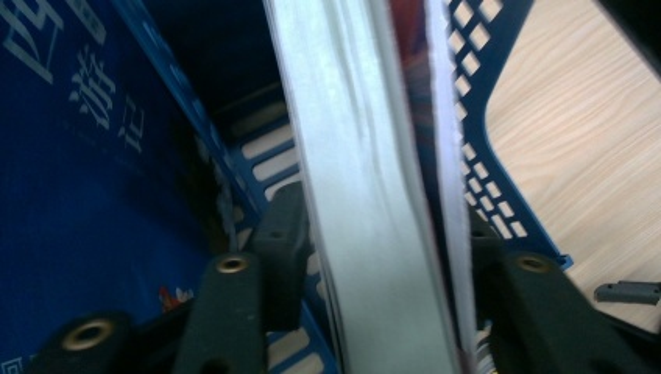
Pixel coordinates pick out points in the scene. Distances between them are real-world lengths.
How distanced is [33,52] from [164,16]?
12.0cm

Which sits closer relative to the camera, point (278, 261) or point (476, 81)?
point (278, 261)

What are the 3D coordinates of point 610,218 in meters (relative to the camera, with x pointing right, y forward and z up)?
(0.280, 0.337, -0.032)

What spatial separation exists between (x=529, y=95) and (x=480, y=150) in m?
0.164

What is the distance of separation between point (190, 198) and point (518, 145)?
0.314 m

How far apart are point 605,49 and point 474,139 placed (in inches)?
10.86

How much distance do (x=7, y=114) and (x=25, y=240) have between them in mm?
32

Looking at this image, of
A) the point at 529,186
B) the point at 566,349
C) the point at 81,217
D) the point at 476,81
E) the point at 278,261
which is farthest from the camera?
the point at 529,186

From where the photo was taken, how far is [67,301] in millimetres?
87

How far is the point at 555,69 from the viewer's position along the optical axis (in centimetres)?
37.2

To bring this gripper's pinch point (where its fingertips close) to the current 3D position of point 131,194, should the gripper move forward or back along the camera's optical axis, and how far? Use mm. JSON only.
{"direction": "forward", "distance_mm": 32}

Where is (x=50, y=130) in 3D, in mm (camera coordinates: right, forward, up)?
(-83, 99, 17)

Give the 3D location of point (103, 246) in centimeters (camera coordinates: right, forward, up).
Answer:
(-7.8, 11.5, -2.0)

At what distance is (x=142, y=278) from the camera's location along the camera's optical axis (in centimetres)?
13.1

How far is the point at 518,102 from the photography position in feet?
1.171

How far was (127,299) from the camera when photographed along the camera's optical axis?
0.111m

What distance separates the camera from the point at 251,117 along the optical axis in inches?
12.57

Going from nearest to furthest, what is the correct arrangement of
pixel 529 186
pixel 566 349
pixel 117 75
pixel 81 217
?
pixel 566 349
pixel 81 217
pixel 117 75
pixel 529 186

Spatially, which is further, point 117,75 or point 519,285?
point 117,75

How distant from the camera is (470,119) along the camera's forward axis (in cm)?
24.6

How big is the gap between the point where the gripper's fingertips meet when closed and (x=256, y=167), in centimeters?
21.2

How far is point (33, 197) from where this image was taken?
90 millimetres

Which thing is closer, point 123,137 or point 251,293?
point 251,293

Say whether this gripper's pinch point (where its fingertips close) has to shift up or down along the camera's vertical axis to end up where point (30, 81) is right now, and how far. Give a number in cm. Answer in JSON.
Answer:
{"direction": "up", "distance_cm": 3.6}

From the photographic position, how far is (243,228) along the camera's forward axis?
29.5 centimetres

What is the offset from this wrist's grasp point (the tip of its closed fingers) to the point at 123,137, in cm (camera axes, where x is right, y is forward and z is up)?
(-9.9, 3.2, 2.9)

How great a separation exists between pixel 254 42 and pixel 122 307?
211mm
